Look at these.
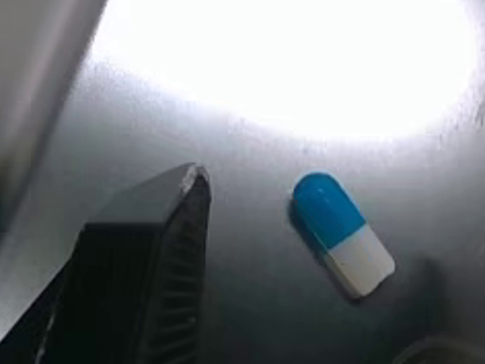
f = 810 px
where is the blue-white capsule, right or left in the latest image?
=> Right.
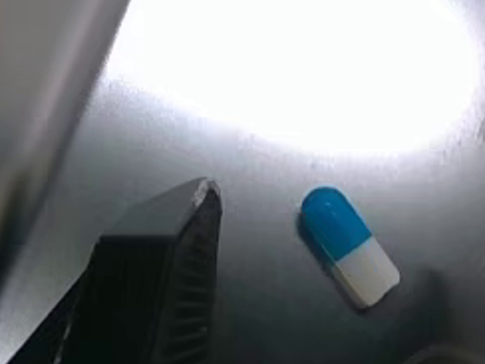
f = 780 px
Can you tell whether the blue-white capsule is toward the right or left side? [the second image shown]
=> Right.
